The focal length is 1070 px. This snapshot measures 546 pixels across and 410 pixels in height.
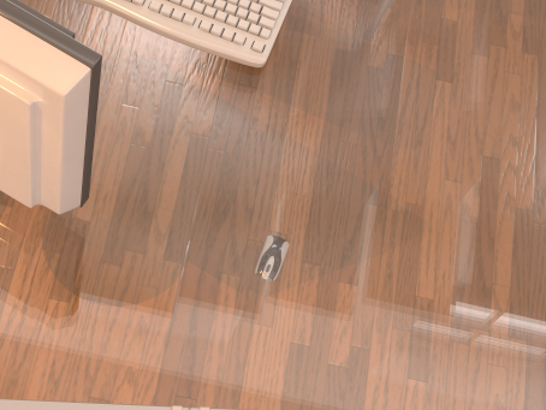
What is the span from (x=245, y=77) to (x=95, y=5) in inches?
11.0

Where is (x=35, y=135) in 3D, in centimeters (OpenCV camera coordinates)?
(-30, -9, 134)

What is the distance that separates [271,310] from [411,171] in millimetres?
346

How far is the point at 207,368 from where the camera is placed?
5.00ft

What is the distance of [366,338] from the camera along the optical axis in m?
1.59

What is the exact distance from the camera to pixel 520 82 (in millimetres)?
1860

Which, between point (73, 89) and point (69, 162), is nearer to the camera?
point (73, 89)

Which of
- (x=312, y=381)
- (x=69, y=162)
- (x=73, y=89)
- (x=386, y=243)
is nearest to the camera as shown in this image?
(x=73, y=89)

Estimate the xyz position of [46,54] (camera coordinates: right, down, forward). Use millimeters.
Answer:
(-265, -176, 1230)

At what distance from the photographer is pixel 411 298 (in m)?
1.64

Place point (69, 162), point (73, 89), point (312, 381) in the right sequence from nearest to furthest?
point (73, 89), point (69, 162), point (312, 381)

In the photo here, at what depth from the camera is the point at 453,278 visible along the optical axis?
5.47 ft

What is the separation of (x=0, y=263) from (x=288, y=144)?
0.49 m

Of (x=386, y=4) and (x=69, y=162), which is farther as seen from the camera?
(x=386, y=4)

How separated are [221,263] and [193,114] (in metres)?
0.26

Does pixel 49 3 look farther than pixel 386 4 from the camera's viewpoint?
No

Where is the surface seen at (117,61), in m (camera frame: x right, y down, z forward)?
(-0.25, -0.23, 1.72)

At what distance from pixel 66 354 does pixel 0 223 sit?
22cm

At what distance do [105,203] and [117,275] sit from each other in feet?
0.39

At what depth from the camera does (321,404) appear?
1.54 meters

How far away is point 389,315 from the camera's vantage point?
1617mm

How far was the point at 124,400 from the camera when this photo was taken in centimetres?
148

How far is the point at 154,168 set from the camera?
1.65m
